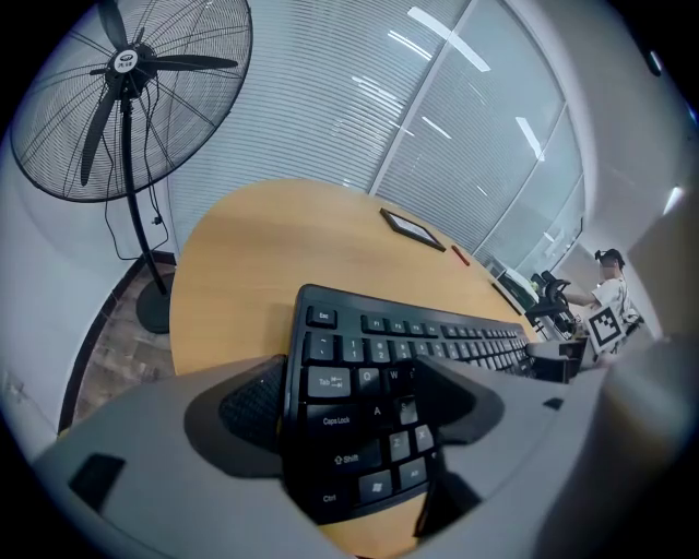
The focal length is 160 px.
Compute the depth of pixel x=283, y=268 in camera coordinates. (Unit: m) 0.168 metres
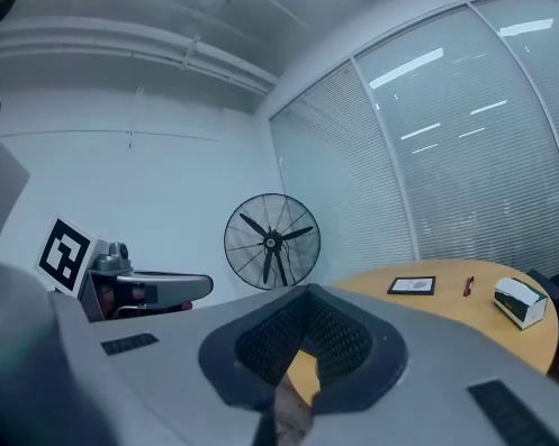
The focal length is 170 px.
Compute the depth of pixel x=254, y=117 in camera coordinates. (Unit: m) 1.854 metres
